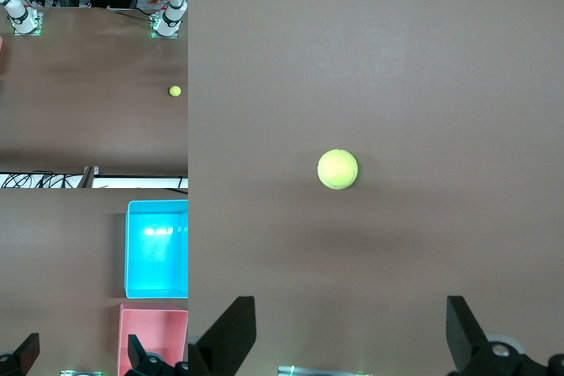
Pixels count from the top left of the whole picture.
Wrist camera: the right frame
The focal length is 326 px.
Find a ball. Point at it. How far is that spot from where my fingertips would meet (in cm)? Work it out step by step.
Where the fingertips would meet: at (352, 301), depth ≈ 16.4 cm
Ball: at (337, 168), depth ≈ 51.9 cm
Forward = object depth - fingertip depth = 51.9 - 16.4 = 35.5 cm
Right of the fingertips ≈ -4.5 cm
Down from the fingertips ≈ -7.8 cm
Straight-line distance = √(forward² + right² + down²) = √(35.5² + (-4.5)² + (-7.8)²) = 36.6 cm
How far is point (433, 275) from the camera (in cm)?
61.5
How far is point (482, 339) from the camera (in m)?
0.113
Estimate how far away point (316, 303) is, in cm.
62.7
